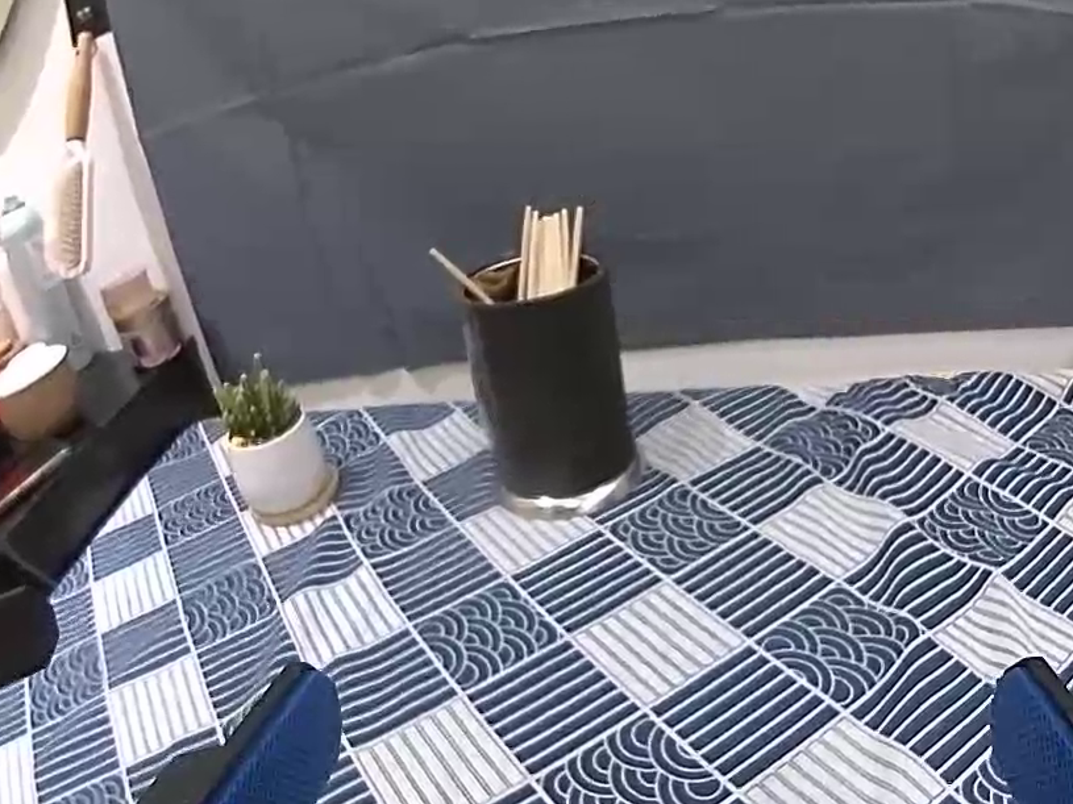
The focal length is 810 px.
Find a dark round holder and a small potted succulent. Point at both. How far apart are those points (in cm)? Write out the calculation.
Dark round holder: at (543, 359), depth ~ 52.4 cm
Small potted succulent: at (273, 449), depth ~ 57.3 cm
Difference across the image ~ 22.7 cm
Depth difference = 57.3 - 52.4 = 4.9 cm
Straight-line distance = sqrt(difference across the image**2 + depth difference**2) = sqrt(22.7**2 + 4.9**2) = 23.2 cm
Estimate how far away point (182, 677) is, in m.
0.468
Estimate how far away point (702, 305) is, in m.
0.745
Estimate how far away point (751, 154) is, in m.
0.662
